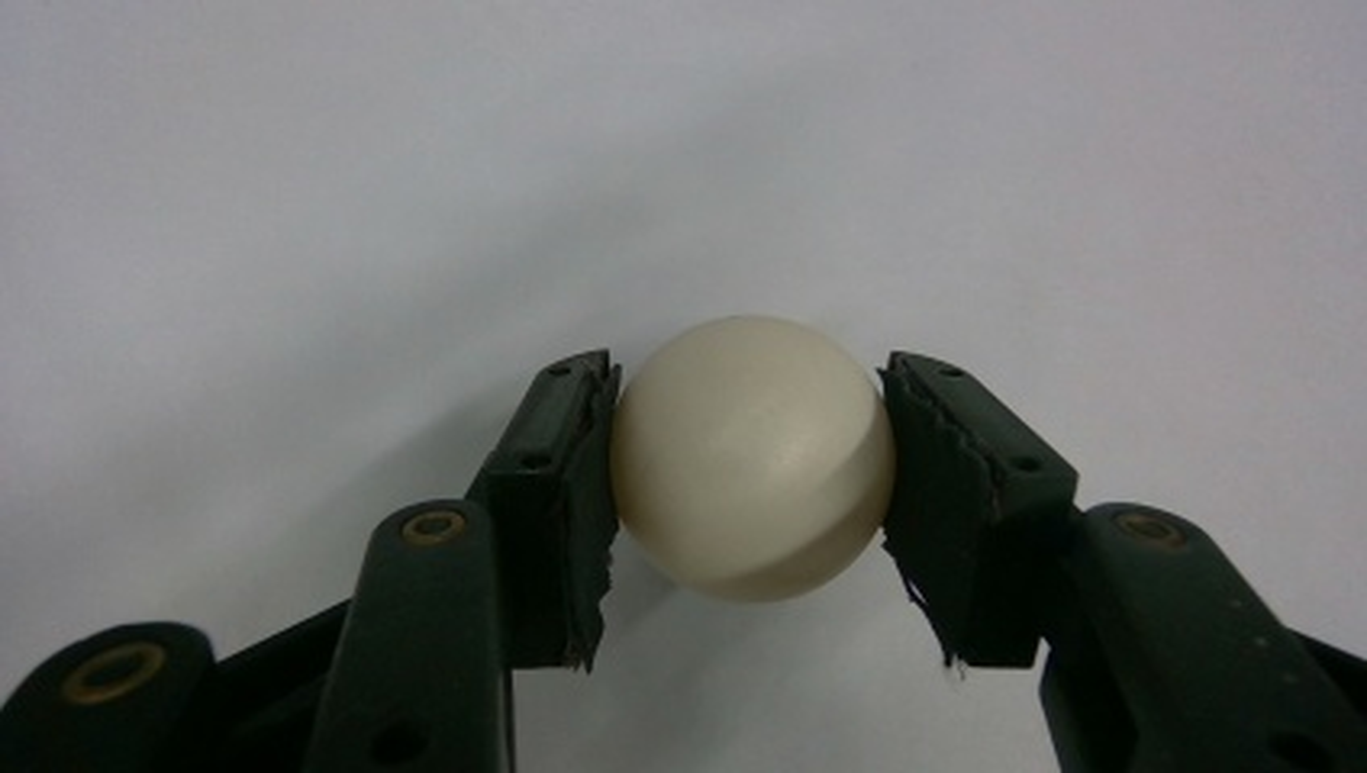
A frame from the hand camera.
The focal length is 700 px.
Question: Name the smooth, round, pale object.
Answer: A cream-white ball

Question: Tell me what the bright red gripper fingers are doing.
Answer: The fingers are black, not red; they're holding a ball

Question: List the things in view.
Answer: A cream ball, dark gripper jaws, a plain whitish surface

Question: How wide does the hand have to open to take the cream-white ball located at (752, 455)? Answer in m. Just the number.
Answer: 0.033

